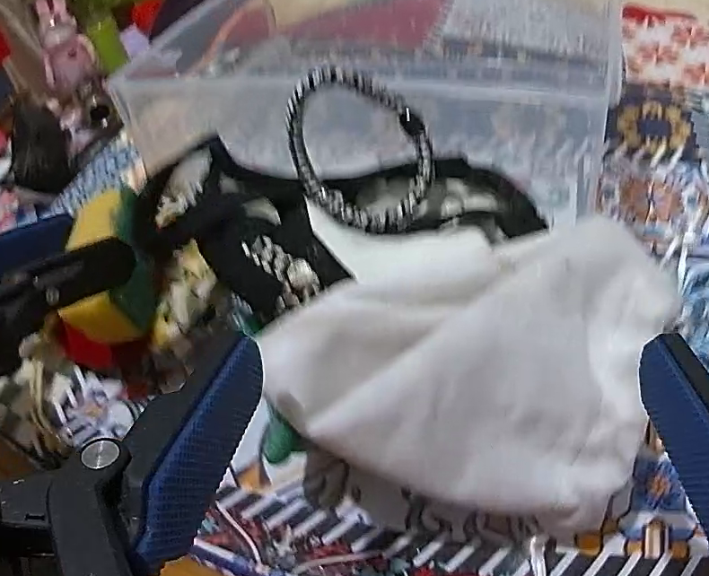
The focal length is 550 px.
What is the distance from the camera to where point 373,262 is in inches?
7.29

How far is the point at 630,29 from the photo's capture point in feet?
1.436

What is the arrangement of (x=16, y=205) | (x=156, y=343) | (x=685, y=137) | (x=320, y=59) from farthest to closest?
(x=16, y=205) → (x=320, y=59) → (x=685, y=137) → (x=156, y=343)

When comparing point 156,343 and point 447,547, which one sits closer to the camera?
point 447,547

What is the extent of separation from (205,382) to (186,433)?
14 millimetres

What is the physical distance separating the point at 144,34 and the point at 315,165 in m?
1.111

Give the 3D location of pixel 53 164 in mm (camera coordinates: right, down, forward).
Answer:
(-476, -168, 759)

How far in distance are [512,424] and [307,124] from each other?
16.1cm

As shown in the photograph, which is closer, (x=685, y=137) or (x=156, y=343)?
(x=156, y=343)

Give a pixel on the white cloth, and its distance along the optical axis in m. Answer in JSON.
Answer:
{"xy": [471, 368], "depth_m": 0.136}

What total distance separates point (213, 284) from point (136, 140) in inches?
5.58

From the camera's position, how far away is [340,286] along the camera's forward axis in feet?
0.511

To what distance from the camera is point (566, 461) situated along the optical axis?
0.440 feet

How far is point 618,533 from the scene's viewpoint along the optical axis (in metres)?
0.148

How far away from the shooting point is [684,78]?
14.55 inches

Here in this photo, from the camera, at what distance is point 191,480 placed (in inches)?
3.36

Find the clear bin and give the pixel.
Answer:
(373,61)

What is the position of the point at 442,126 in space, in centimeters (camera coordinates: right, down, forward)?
(3.4, -6.3, 21.0)

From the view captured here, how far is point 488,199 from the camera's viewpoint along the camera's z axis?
8.12 inches
